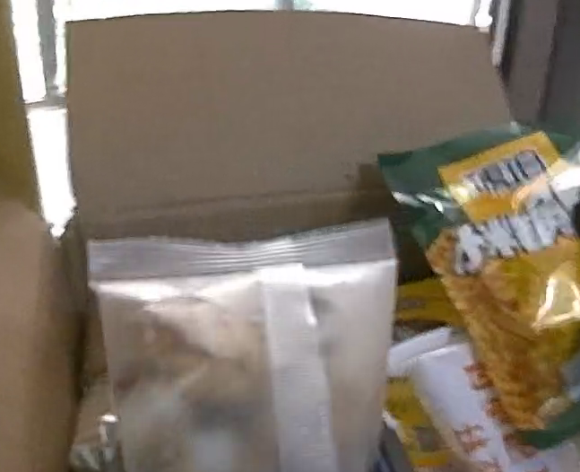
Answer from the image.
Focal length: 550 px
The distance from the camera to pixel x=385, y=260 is 10.4 cm.
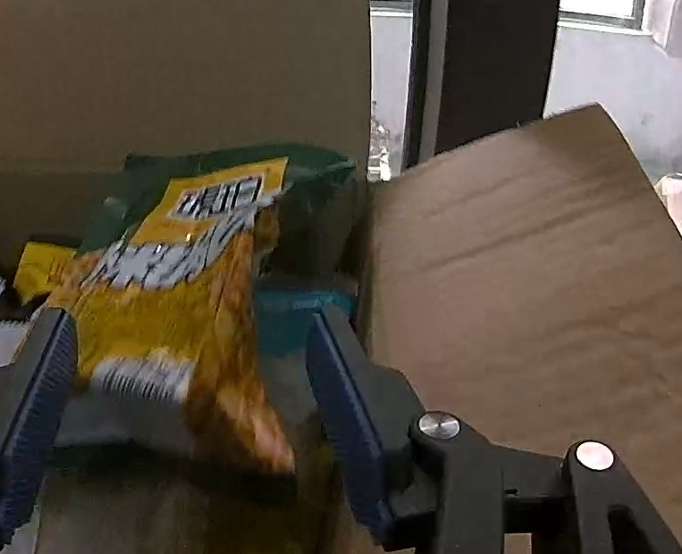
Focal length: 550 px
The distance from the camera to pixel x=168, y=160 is 24.9 cm.
